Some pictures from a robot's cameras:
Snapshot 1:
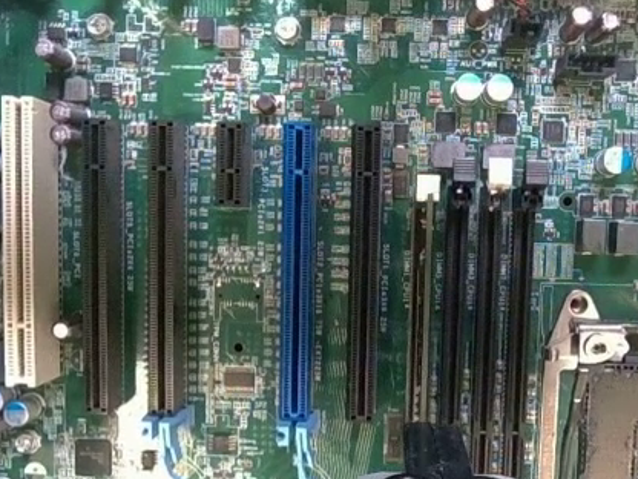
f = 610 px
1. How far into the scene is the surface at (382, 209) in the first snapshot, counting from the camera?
18.7 centimetres
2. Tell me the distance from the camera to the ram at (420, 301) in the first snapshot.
18.4 centimetres
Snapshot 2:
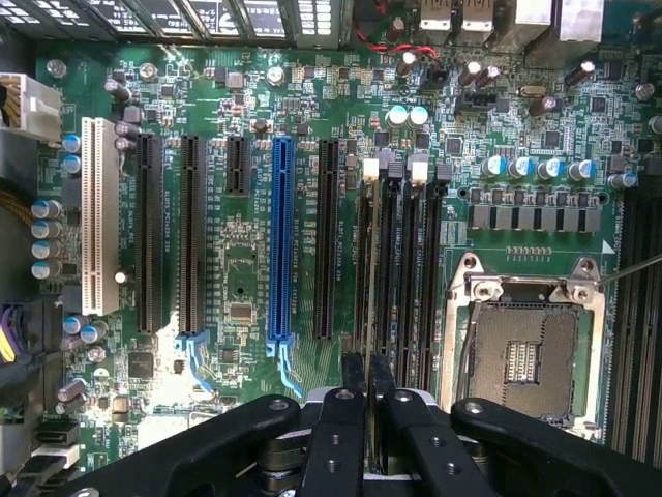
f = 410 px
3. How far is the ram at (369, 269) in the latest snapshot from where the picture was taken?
18.6 centimetres
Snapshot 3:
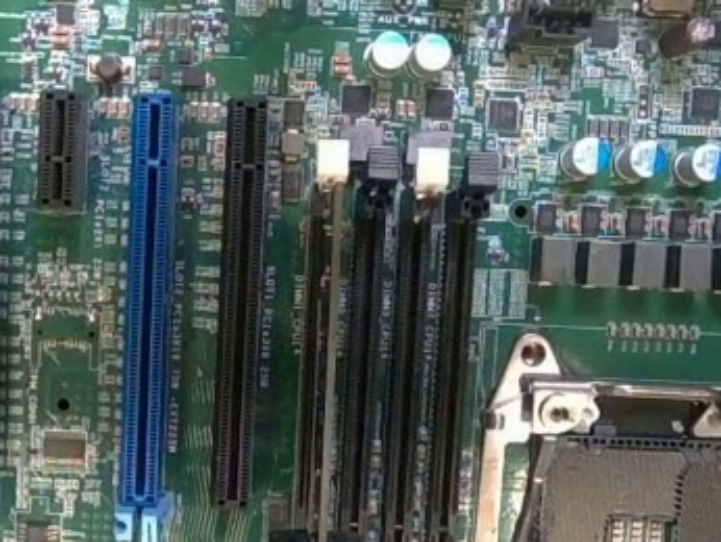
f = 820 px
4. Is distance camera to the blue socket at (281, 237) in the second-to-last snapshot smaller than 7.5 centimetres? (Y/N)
N
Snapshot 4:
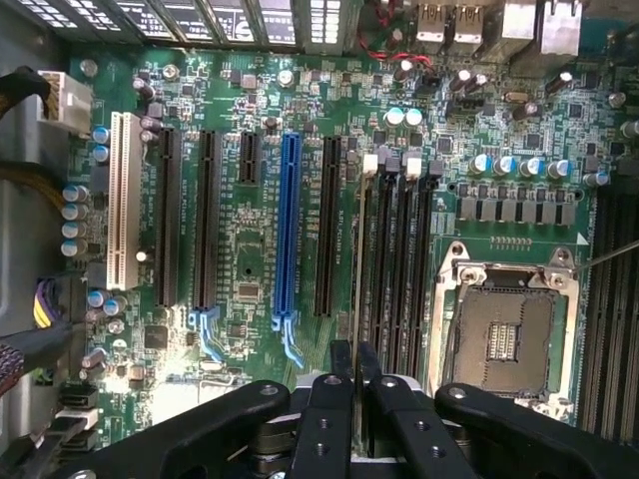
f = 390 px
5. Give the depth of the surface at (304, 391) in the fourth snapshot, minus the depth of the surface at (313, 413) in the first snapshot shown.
-7.5 centimetres
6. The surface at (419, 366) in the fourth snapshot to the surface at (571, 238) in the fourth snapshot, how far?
10.4 centimetres
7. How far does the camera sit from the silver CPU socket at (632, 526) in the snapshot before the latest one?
19.6 centimetres
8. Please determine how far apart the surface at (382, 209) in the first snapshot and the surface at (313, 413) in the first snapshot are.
6.7 centimetres
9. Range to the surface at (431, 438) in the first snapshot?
14.0 centimetres
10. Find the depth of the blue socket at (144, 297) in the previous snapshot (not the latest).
17.7 centimetres
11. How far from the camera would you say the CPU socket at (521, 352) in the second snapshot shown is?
19.2 centimetres
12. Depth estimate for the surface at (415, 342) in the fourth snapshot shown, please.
20.2 centimetres
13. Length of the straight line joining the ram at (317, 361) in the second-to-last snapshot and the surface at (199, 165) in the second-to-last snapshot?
5.2 centimetres
